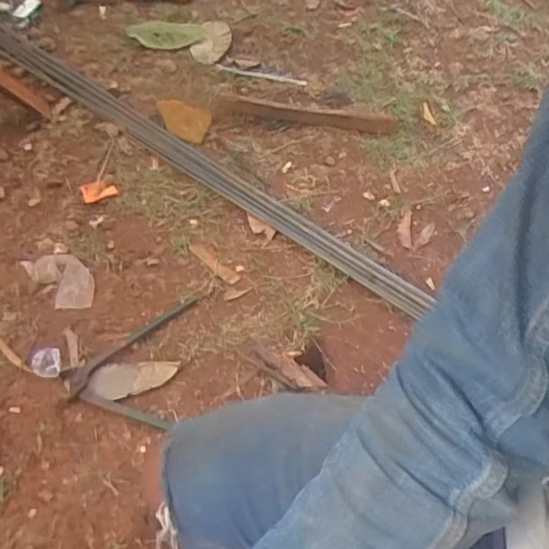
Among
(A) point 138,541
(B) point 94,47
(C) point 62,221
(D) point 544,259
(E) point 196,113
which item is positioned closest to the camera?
(D) point 544,259

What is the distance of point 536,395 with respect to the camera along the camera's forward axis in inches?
10.09

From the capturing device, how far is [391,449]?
30.7 centimetres

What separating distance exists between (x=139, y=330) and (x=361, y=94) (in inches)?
28.62

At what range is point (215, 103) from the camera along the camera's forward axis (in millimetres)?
1243

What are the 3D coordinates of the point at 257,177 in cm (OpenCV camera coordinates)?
(-3.3, -18.7, 106.3)

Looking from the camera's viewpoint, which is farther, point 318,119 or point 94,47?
point 94,47

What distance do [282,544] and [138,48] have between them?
1.600 meters

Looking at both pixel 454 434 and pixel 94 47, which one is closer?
pixel 454 434

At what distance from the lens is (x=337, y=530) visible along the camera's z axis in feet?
0.987

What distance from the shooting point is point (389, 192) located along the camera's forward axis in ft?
3.334

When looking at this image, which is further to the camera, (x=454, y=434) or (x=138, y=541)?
(x=138, y=541)

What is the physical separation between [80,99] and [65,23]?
0.737m

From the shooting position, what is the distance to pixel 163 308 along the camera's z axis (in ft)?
2.888

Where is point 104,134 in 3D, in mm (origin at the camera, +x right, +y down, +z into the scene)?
(-392, -322, 1265)

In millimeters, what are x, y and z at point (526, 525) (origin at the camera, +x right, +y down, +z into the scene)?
(147, 147, 322)

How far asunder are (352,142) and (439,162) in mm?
175

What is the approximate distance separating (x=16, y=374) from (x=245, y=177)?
0.539 metres

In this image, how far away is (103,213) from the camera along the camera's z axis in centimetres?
106.5

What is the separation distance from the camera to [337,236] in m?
0.953

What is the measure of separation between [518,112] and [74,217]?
3.026 feet

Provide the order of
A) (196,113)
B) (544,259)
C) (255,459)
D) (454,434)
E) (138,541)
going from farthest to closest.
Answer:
(196,113)
(138,541)
(255,459)
(454,434)
(544,259)

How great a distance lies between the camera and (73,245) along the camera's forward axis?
998 millimetres
